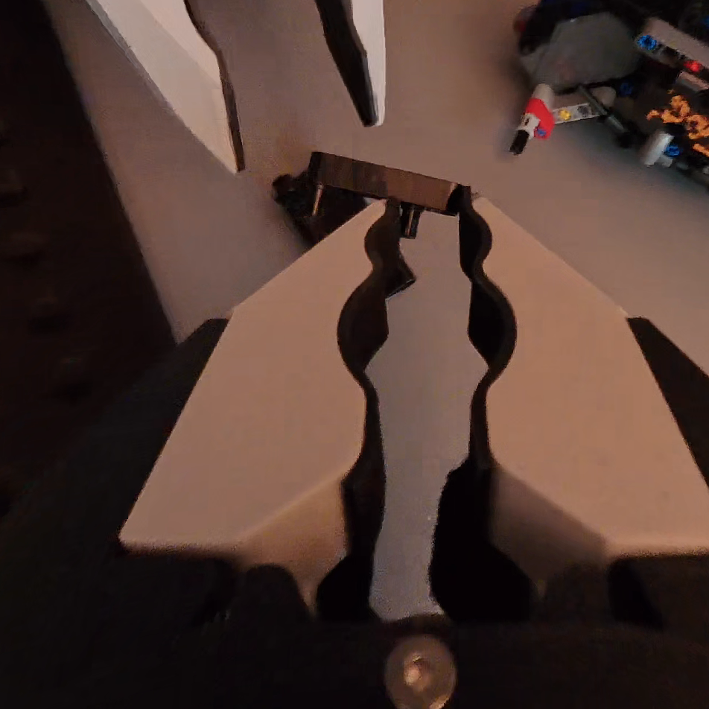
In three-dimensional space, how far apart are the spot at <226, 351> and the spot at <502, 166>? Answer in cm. 16.8 cm.
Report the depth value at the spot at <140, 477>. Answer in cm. 7.6 cm.
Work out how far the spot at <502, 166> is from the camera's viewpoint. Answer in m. 0.221 m.
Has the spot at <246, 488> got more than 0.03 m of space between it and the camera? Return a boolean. True
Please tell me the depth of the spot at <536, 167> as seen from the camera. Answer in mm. 221 mm.
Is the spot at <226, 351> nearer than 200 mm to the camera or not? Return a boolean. True
